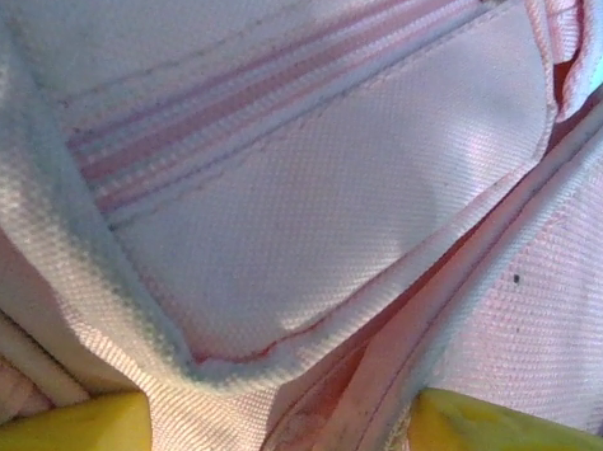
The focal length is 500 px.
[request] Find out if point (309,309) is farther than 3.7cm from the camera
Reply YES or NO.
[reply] YES
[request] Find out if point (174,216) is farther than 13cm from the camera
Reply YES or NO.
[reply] NO
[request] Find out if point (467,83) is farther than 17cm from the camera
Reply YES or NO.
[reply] NO
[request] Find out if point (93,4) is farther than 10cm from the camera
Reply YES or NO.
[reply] NO
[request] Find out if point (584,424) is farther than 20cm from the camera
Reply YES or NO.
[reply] NO
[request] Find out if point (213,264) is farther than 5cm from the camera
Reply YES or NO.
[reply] YES
